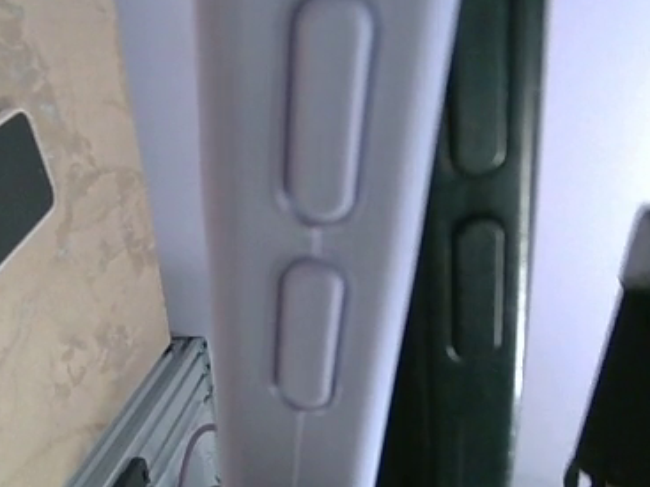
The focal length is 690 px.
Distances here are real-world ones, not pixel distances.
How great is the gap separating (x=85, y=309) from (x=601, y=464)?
44.2 cm

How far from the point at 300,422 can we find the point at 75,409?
510 mm

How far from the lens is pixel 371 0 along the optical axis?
3.6 centimetres

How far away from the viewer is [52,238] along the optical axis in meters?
0.487

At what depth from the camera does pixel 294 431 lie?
0.048 metres

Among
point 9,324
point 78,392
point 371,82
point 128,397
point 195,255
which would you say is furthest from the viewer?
point 195,255

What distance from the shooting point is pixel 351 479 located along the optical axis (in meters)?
0.050

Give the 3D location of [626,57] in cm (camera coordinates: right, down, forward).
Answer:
(27.9, -17.3, 67.4)

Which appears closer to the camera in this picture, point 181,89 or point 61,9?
point 61,9

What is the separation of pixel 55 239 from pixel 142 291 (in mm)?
168

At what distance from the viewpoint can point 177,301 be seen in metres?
0.771

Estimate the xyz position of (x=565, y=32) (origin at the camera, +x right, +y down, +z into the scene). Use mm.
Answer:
(223, -195, 670)

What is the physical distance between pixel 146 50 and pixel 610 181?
1.578 feet

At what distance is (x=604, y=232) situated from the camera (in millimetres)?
728

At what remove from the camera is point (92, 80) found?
22.41 inches

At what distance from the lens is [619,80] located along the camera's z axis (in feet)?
2.233

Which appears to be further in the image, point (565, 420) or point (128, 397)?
point (565, 420)

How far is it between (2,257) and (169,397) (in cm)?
33.3

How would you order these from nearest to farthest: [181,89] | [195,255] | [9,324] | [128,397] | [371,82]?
[371,82] → [9,324] → [128,397] → [181,89] → [195,255]

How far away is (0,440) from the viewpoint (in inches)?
16.14

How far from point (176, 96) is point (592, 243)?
45.3 cm

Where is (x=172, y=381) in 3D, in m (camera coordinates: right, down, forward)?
(-0.161, 0.146, 0.715)

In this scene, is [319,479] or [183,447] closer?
[319,479]
